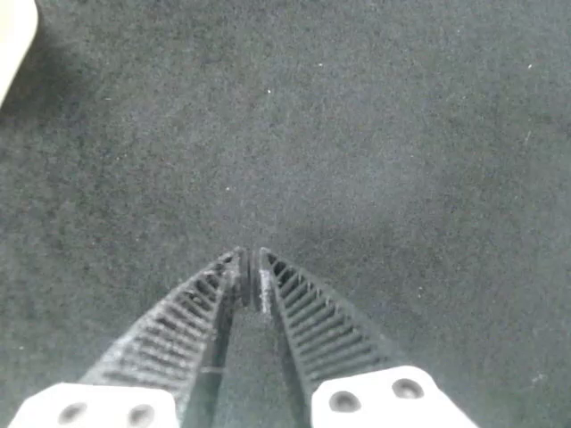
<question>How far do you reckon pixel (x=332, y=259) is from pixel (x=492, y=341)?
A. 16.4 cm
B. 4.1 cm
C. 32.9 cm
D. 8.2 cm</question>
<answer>D. 8.2 cm</answer>
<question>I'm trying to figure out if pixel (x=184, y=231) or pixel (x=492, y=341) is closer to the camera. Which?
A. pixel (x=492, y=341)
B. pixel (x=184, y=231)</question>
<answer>B. pixel (x=184, y=231)</answer>
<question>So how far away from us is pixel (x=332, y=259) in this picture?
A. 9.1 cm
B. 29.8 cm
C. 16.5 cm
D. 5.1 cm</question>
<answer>C. 16.5 cm</answer>
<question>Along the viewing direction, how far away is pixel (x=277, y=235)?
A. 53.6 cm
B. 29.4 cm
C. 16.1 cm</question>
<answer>C. 16.1 cm</answer>
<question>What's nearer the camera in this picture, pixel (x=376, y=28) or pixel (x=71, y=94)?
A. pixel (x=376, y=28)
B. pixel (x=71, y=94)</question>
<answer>B. pixel (x=71, y=94)</answer>
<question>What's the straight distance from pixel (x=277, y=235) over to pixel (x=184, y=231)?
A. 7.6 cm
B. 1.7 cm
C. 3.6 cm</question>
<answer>C. 3.6 cm</answer>
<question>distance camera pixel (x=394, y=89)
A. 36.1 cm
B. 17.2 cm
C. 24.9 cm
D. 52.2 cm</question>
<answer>B. 17.2 cm</answer>
